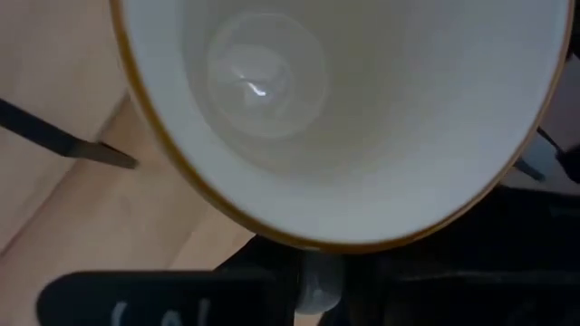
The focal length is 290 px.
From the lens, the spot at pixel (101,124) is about 0.299 m away.
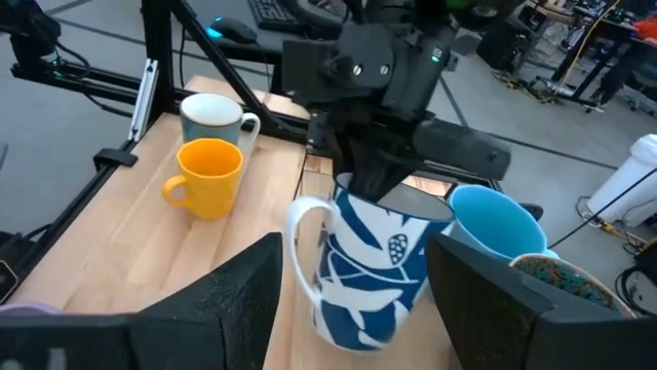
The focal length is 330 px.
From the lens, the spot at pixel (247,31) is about 0.878 m away.
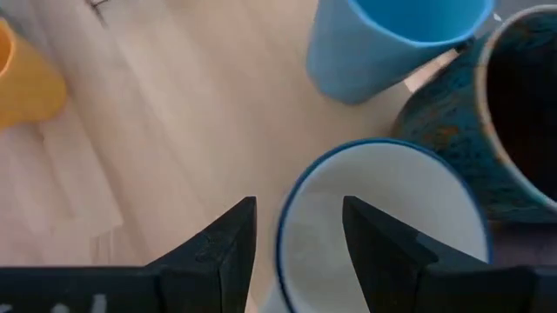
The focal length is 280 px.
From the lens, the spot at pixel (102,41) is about 0.367 m away.
